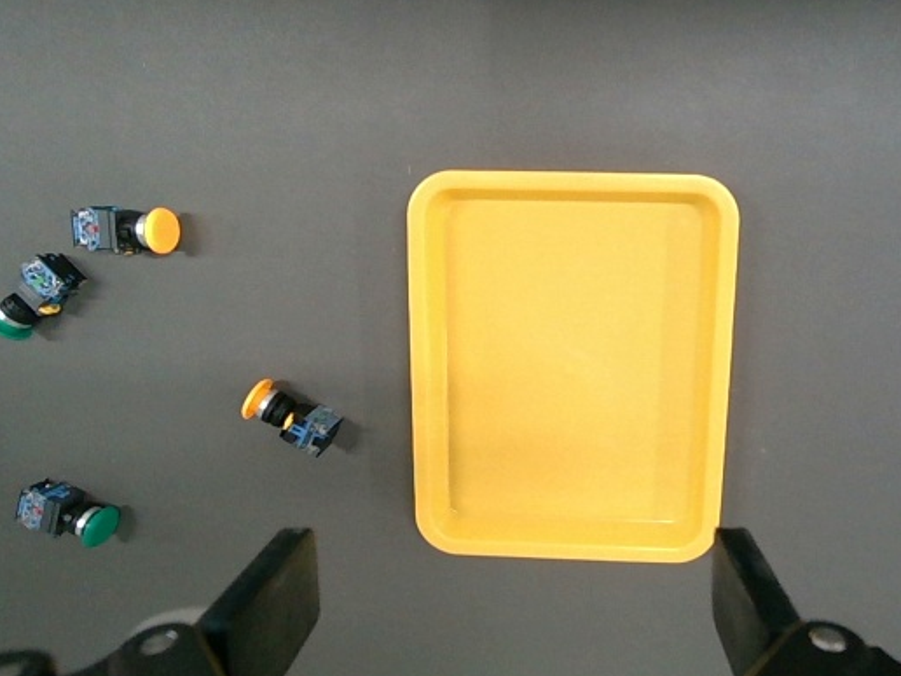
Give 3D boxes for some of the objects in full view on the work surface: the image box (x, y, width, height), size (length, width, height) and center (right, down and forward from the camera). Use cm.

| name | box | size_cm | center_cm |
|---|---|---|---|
| yellow tray | [409, 171, 330, 391] | [33.2, 26.4, 3.1] | [10.2, 2.9, 57.4] |

